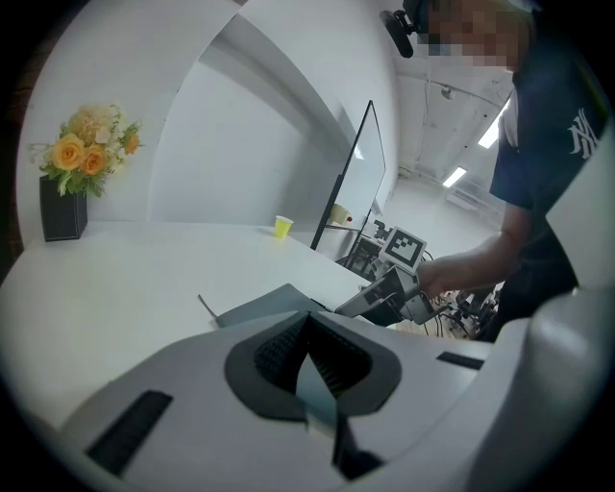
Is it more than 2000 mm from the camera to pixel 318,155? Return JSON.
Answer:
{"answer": false}
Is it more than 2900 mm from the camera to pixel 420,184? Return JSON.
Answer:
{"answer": true}
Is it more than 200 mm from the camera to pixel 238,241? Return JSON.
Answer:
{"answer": true}
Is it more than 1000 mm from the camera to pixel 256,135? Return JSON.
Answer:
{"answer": false}
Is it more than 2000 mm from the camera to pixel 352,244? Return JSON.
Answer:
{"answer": true}
